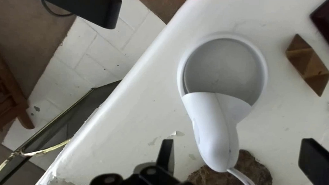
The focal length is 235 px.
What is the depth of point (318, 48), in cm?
23.8
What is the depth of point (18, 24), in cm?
139.6
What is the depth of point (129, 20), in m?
1.421
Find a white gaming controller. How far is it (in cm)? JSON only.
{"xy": [215, 131], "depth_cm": 17.2}
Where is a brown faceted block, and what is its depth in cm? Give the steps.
Position in the image: (307, 65)
Endpoints: (291, 41), (325, 87)
Size in the image = √((325 − 291)² + (87 − 41)²) = 57 px
Actual size ≈ 5.9 cm
Depth = focal length × actual size ÷ size in the image = 235 × 5.9 ÷ 57 = 24.3 cm
